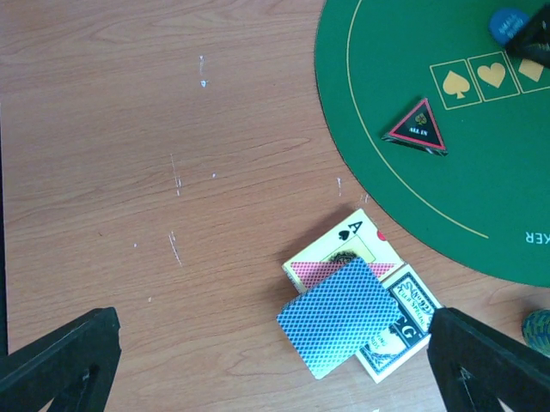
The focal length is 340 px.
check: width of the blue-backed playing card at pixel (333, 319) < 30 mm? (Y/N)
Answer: N
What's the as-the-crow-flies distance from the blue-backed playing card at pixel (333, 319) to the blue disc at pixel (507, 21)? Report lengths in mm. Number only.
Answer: 393
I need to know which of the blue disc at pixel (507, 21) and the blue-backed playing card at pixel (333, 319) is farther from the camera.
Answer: blue disc
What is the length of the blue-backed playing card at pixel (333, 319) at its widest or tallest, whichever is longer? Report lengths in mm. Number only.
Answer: 91
